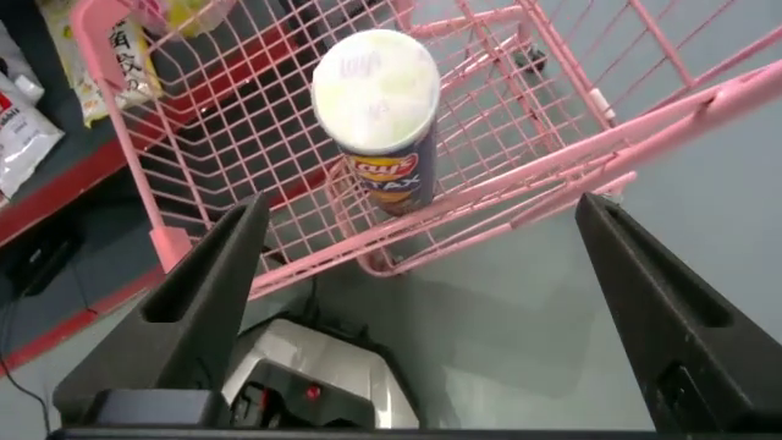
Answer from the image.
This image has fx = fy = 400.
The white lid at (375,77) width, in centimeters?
I'd put it at 6.8 cm.

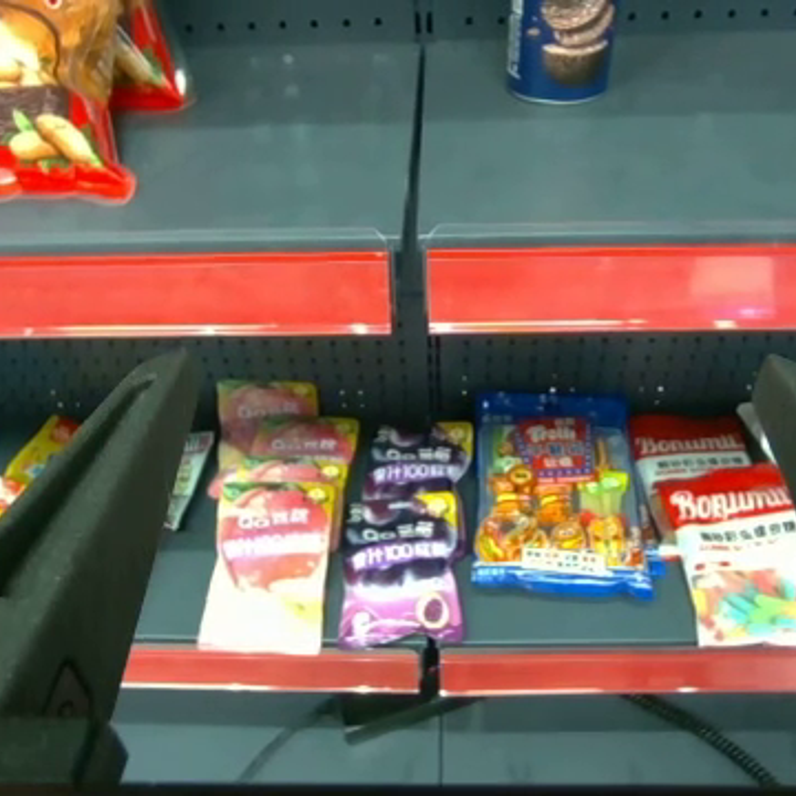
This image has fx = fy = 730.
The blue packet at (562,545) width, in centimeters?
I'd put it at 14.7 cm.

